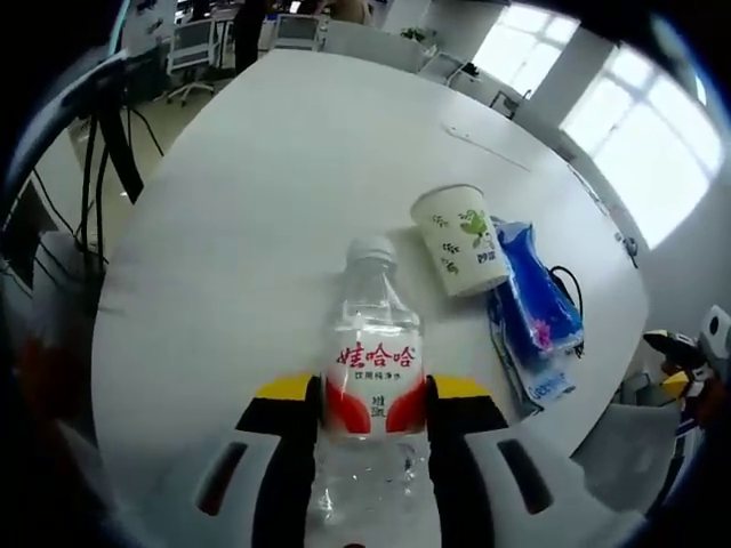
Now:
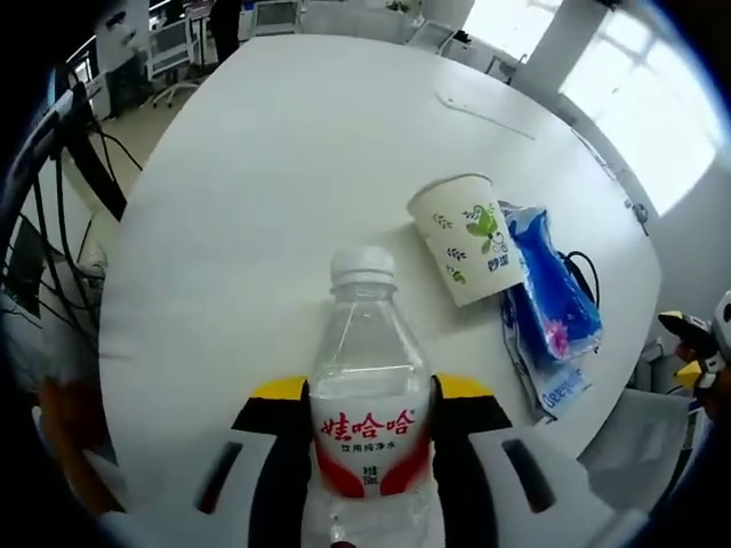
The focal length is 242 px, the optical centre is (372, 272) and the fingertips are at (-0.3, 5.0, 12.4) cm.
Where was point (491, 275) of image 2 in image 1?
[480, 267]
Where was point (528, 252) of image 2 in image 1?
[514, 259]
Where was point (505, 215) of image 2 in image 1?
[495, 226]
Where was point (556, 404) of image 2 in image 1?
[542, 397]
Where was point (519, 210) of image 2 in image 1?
[507, 223]
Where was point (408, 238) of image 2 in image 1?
[409, 239]
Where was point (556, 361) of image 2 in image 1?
[541, 352]
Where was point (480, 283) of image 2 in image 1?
[470, 273]
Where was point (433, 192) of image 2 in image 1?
[433, 197]
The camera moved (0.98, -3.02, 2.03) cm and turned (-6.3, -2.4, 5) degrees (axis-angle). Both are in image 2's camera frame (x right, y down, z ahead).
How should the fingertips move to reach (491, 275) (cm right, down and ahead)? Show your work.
Same point in image 1: (480, 267)
Lens distortion: small
Without the rotation = (480, 267) rotated by (6.3, 2.4, -5) degrees = (492, 230)
Parallax in y = 230 - 275 = -45 px
Pixels from centre = 230 - 272 = -42 px
Depth = (focal length * move down - pixels from centre * move ahead) / parallax = (242 * (-3.02) - (-42) * 2.03) / (-45) = (-730.84 - (-85.26)) / (-45) = -645.58 / (-45) = 14.3 cm
Right of the camera ≈ 7.6 cm
Down from the camera ≈ 0.2 cm
Offset = (right, down, depth) - fingertips = (7.6, 0.2, 14.3) - (-0.3, 5.0, 12.4) = (7.9, -4.8, 1.9) cm
Would closing now pinch that exact spot? no
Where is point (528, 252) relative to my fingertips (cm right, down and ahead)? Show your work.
Same point in image 1: (514, 259)
Lens distortion: significant, but it mostly cancels in the depth
Without the rotation = (514, 259) rotated by (6.3, 2.4, -5) degrees = (527, 218)
Parallax in y = 218 - 252 = -34 px
Pixels from centre = 218 - 272 = -54 px
Depth = (focal length * move down - pixels from centre * move ahead) / parallax = (242 * (-3.02) - (-54) * 2.03) / (-34) = (-730.84 - (-109.62)) / (-34) = -621.22 / (-34) = 18.3 cm
Right of the camera ≈ 13.9 cm
Down from the camera ≈ -1.7 cm
Offset = (right, down, depth) - fingertips = (13.9, -1.7, 18.3) - (-0.3, 5.0, 12.4) = (14.2, -6.7, 5.9) cm
Would closing now pinch that exact spot? no
